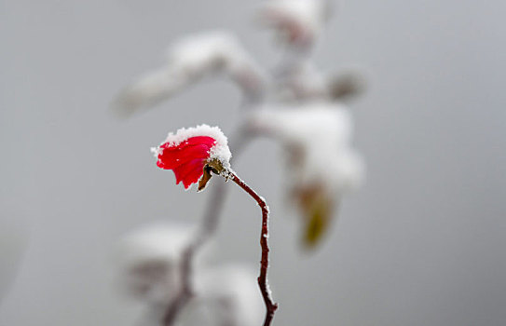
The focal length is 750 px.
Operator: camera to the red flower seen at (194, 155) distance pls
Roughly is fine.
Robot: Maybe 25cm.
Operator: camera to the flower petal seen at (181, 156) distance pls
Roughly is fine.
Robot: Looks like 25cm.
